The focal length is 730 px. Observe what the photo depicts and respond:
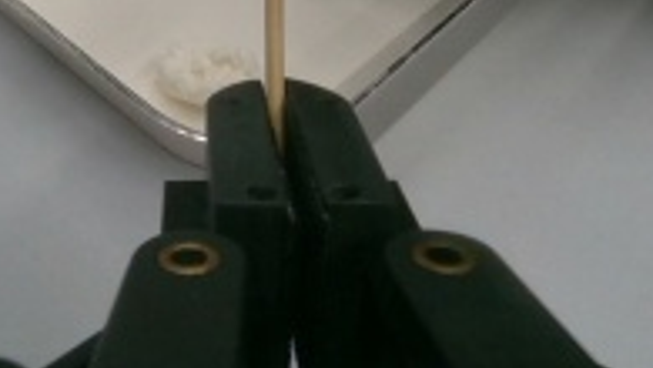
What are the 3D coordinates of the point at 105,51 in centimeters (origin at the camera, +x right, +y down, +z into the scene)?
(-5.8, -3.4, 18.2)

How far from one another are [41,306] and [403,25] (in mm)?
132

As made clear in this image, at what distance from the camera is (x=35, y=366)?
13.4 cm

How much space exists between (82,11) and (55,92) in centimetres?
2.9

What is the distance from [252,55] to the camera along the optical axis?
0.593 ft

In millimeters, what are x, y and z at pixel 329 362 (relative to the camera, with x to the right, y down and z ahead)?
(0, 18, 76)

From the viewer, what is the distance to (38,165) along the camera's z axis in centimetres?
15.9

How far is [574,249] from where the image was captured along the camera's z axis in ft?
0.615

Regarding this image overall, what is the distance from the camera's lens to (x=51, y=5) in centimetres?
18.7

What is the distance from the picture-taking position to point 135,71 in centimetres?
18.1

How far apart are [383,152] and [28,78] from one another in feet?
0.301

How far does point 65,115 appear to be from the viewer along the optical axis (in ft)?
0.556

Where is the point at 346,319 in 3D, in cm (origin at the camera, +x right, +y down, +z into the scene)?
(0.2, 1.3, 7.4)

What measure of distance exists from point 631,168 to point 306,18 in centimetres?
9.5

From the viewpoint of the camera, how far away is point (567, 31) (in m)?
0.240

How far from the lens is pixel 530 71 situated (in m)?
0.224
